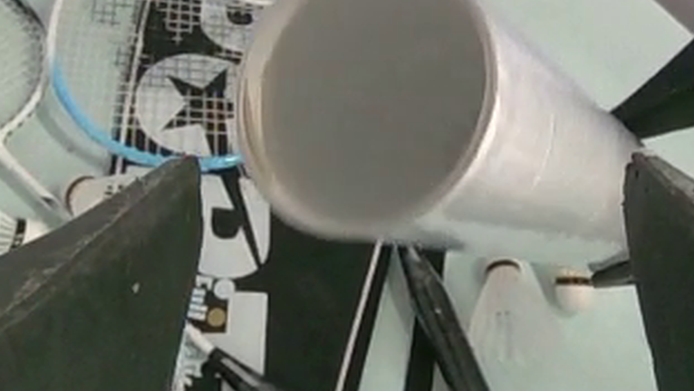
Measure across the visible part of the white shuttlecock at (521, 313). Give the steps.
Physical size: about 6.1 cm
Endpoints: (475, 305), (554, 320)
Size in the image = sqrt((554 - 475)^2 + (320 - 305)^2) = 80 px
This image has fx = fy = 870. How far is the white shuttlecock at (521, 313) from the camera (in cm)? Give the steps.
Distance from the camera = focal length * physical size / size in the image = 870 * 6.1 / 80 = 66.3 cm
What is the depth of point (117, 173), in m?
0.606
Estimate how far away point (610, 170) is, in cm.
28.2
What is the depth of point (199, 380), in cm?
53.4
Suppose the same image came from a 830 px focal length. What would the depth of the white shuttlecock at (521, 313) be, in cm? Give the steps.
Distance from the camera = focal length * physical size / size in the image = 830 * 6.1 / 80 = 63.3 cm
